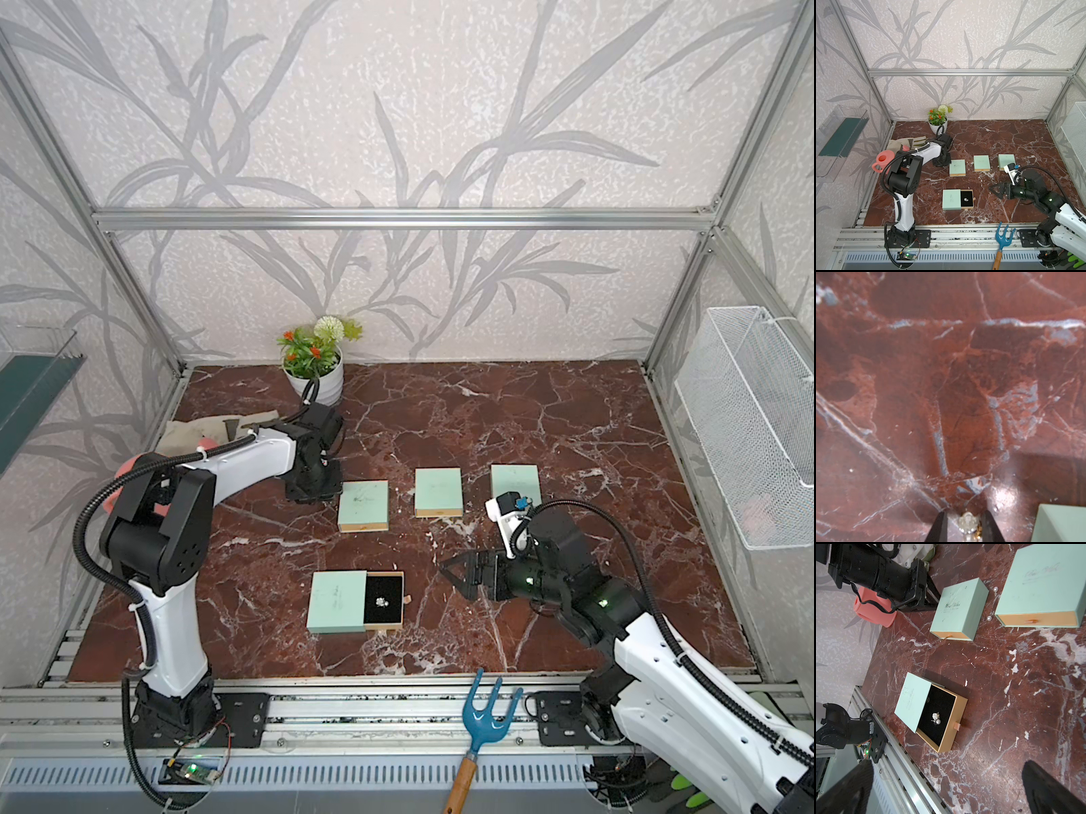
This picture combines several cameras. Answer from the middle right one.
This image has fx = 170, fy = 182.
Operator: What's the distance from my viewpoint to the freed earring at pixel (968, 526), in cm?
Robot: 9.3 centimeters
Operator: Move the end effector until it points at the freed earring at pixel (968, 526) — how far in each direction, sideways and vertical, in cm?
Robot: 0.2 centimeters to the right; 0.1 centimeters down
